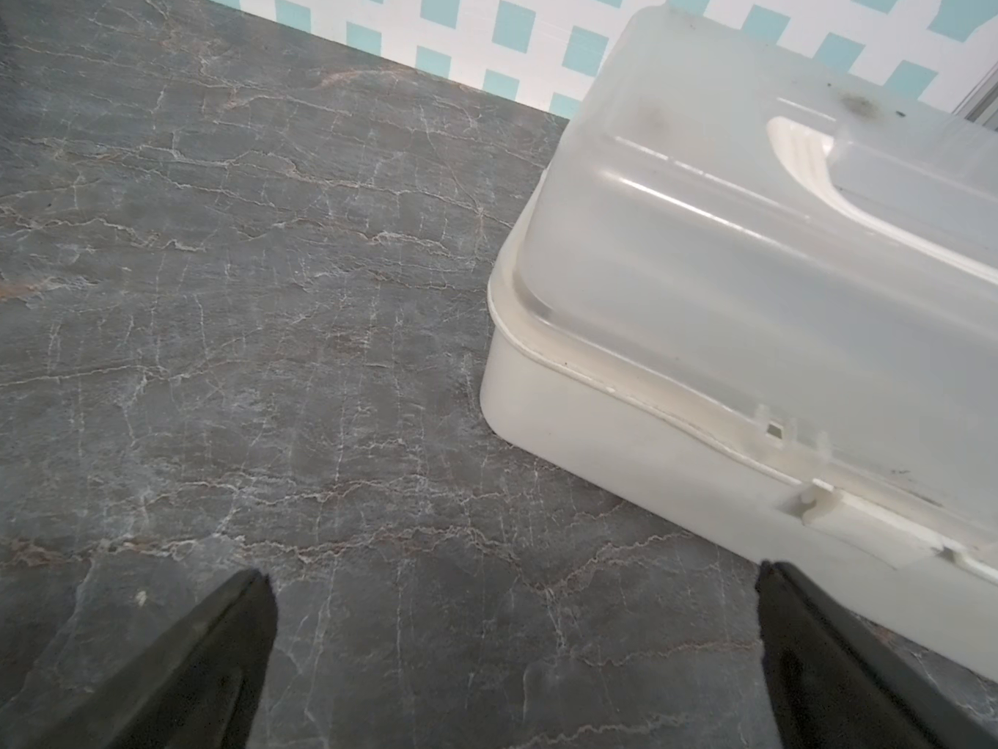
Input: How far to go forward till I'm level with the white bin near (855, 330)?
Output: around 51 millimeters
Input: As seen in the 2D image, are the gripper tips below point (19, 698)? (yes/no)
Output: no
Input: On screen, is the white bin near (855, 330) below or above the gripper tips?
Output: above
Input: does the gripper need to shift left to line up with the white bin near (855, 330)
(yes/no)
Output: no
